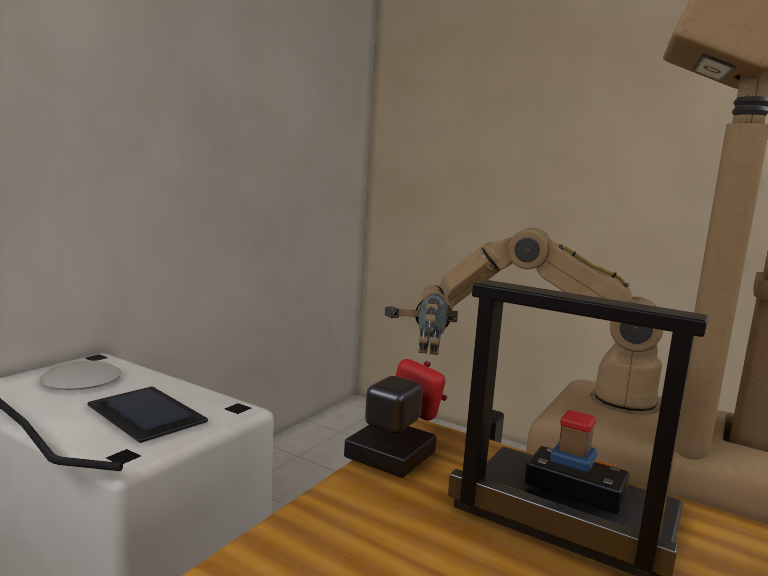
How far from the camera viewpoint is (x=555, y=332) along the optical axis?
2526 mm

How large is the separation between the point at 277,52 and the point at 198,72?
408 mm

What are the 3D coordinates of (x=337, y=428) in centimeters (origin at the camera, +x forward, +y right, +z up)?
(272.1, -21.6, -65.1)

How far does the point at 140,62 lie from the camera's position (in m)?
1.775

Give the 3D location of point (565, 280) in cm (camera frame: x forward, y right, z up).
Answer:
(106.3, 32.9, 1.4)

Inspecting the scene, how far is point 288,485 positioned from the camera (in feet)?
7.265

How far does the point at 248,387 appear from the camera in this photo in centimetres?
241.4

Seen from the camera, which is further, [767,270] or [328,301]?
[328,301]

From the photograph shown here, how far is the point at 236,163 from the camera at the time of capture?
216.7 cm

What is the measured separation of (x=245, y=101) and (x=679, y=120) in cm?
160.4

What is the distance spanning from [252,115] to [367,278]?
108.0 centimetres

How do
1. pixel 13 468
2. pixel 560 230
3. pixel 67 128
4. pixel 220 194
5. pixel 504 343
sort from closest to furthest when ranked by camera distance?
pixel 13 468 < pixel 67 128 < pixel 220 194 < pixel 560 230 < pixel 504 343

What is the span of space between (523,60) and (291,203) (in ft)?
3.721

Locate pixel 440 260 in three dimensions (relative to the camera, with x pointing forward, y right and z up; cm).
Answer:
(276.8, 26.6, 13.0)

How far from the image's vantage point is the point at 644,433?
3.108 feet

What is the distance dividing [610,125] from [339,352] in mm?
1607

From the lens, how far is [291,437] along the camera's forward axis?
8.541 feet

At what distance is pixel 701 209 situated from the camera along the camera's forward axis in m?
2.174

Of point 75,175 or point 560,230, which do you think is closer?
point 75,175

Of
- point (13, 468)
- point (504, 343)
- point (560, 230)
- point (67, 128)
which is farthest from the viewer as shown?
point (504, 343)

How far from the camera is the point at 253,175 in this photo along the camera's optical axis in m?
2.251

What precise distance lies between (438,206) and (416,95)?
1.712ft

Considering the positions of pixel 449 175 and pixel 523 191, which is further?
pixel 449 175
